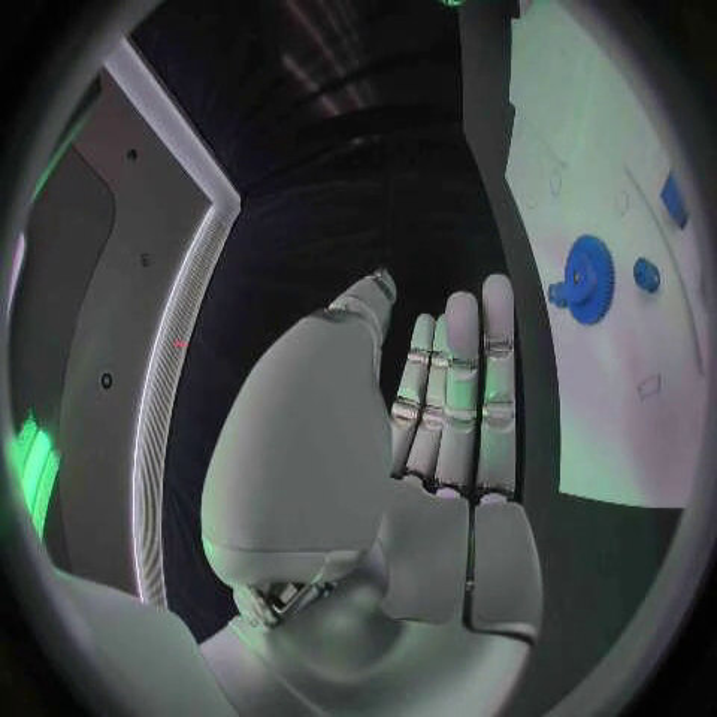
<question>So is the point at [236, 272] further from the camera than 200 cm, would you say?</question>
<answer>No</answer>
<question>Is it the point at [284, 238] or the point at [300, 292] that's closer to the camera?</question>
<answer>Depth-wise, of the point at [284, 238] and the point at [300, 292], the nearer is the point at [300, 292].</answer>
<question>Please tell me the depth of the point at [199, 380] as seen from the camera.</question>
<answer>The point at [199, 380] lies at roughly 95.4 cm from the camera.</answer>
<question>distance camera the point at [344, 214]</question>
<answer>The photo places the point at [344, 214] at a depth of 85.7 cm.</answer>
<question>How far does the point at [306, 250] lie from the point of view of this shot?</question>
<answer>The point at [306, 250] sits 87.5 cm from the camera.</answer>
